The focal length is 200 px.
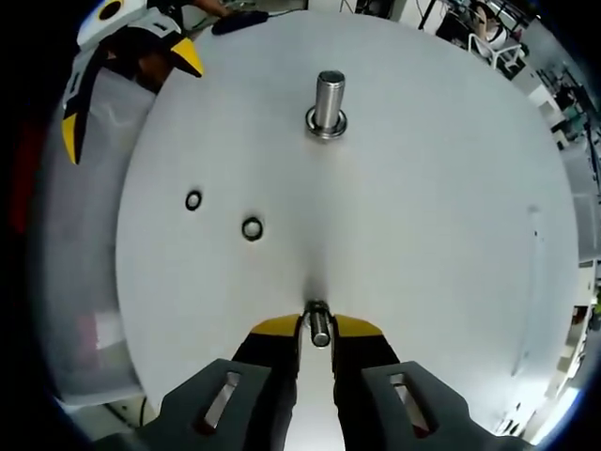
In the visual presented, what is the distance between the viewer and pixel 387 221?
0.501ft

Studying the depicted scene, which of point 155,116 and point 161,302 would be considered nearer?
point 161,302

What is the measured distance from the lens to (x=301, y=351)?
137mm

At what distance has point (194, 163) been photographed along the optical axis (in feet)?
0.530

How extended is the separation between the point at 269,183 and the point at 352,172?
69 mm

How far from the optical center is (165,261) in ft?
0.485

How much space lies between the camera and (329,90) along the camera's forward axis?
0.351ft

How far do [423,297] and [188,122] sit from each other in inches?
11.59

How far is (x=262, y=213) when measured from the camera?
0.154m

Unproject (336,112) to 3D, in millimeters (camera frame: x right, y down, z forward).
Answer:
(22, -88, 130)

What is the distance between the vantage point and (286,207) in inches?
6.08

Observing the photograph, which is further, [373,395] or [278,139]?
[278,139]

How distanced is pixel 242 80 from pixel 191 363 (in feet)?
1.013

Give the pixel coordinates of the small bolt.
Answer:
(319, 325)

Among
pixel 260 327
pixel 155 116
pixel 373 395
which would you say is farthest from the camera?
pixel 155 116

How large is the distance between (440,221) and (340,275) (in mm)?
106

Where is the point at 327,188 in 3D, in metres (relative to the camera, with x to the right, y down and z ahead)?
(0.016, -0.033, 0.157)

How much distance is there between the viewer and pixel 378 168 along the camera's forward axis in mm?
160
